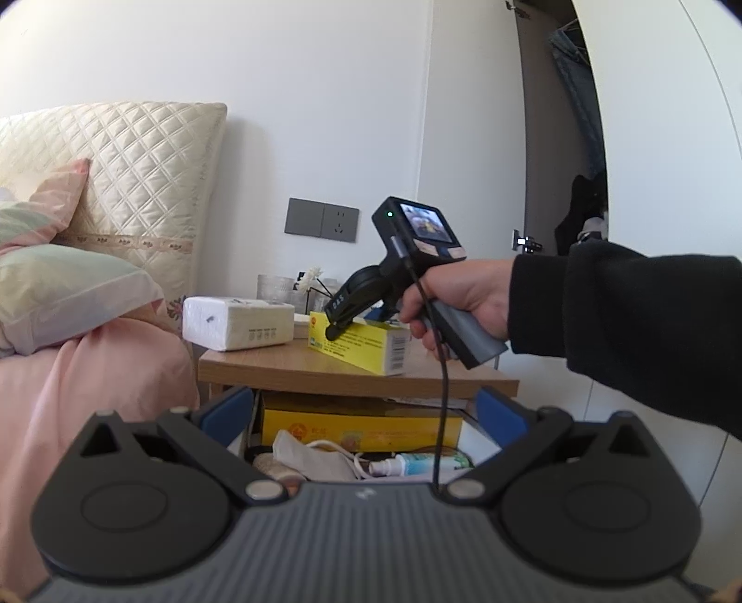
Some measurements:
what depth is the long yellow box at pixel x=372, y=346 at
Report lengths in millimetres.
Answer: 397
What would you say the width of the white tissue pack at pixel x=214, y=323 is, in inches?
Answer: 2.3
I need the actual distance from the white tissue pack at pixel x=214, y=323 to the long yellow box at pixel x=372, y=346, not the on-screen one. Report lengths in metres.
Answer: 0.187
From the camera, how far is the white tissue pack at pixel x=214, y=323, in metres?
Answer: 0.373
